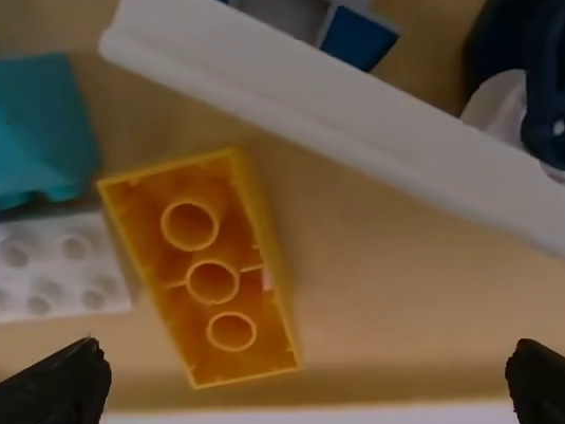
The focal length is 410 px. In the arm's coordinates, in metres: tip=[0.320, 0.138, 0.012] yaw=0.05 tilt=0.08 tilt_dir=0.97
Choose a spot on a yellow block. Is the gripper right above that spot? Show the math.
Yellow block: pixel (207, 272)
Going straight down, the gripper lands at: (298, 279)
Offset right in the picture ≈ -0.026 m
Offset up in the picture ≈ 0.010 m
Picture right, in the arm's axes = (cos(yaw), sin(yaw)) = (cos(0.05), sin(0.05)) = (0.999, 0.050)
Picture up, in the arm's axes = (-sin(yaw), cos(yaw)) = (-0.050, 0.999)
Move = offset right × picture right + offset up × picture up = -0.026 × (0.999, 0.050) + 0.010 × (-0.050, 0.999) = (-0.026, 0.009) m
New position = tip + move = (0.320, 0.138) + (-0.026, 0.009) = (0.294, 0.147) m
Length of the move = √((-0.026)² + 0.009²) = 0.028 m
Lined up (within 0.02 m)? 0.028 ≥ 0.02, so no
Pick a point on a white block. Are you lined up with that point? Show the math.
White block: pixel (45, 268)
Going straight down, the gripper lands at: (298, 279)
Offset right in the picture ≈ -0.074 m
Offset up in the picture ≈ 0.009 m
Picture right, in the arm's axes = (cos(yaw), sin(yaw)) = (cos(0.05), sin(0.05)) = (0.999, 0.050)
Picture up, in the arm's axes = (-sin(yaw), cos(yaw)) = (-0.050, 0.999)
Move = offset right × picture right + offset up × picture up = -0.074 × (0.999, 0.050) + 0.009 × (-0.050, 0.999) = (-0.074, 0.005) m
New position = tip + move = (0.320, 0.138) + (-0.074, 0.005) = (0.246, 0.143) m
Length of the move = √((-0.074)² + 0.005²) = 0.074 m
Lined up (within 0.02 m)? 0.074 ≥ 0.02, so no
